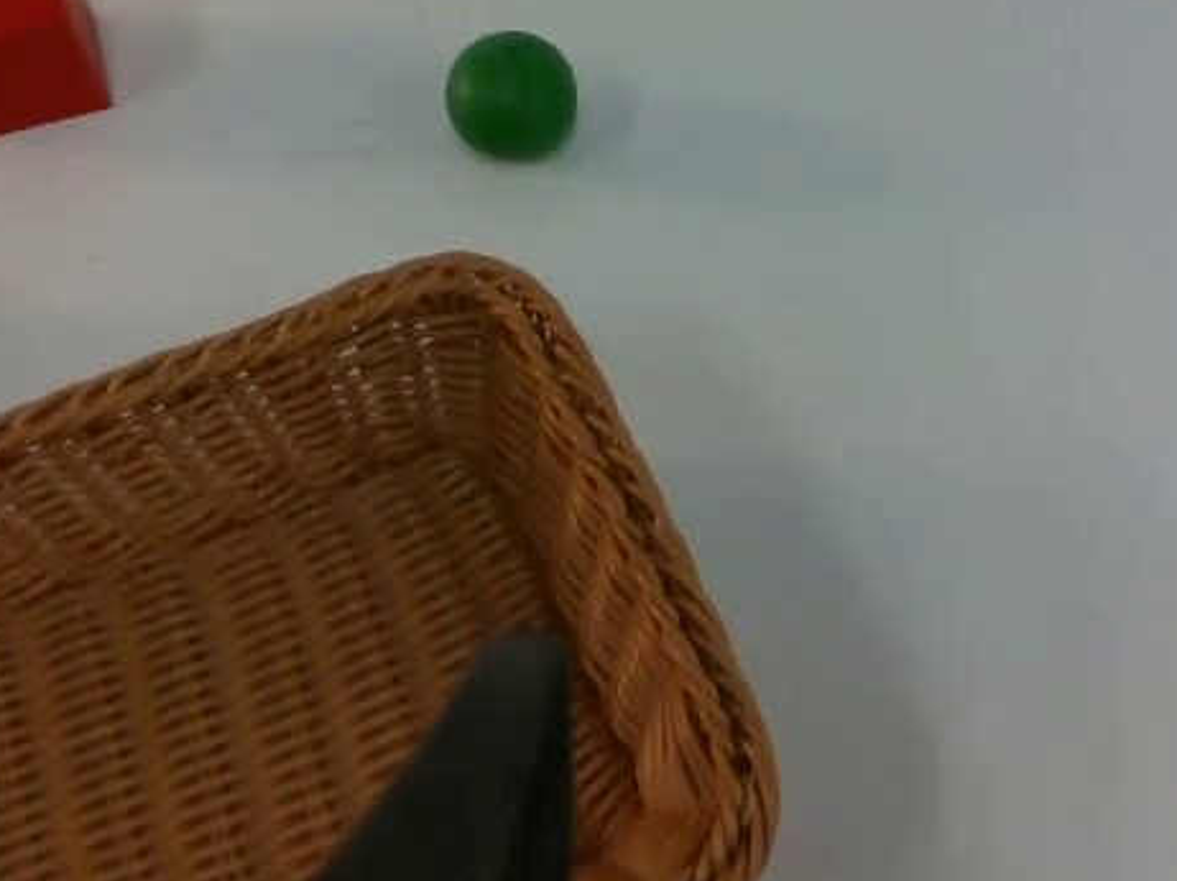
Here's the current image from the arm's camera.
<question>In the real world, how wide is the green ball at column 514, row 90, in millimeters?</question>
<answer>The green ball at column 514, row 90: about 45 millimeters.</answer>
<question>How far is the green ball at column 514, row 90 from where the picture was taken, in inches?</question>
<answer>Estimated at 20.4 inches.</answer>
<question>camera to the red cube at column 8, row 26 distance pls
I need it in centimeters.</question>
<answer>About 51.8 centimeters from the camera.</answer>
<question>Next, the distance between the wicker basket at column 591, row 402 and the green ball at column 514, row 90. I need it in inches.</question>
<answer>Straight line: 5.7 inches.</answer>
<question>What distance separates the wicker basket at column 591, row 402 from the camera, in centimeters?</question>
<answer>It's 41.7 centimeters away.</answer>
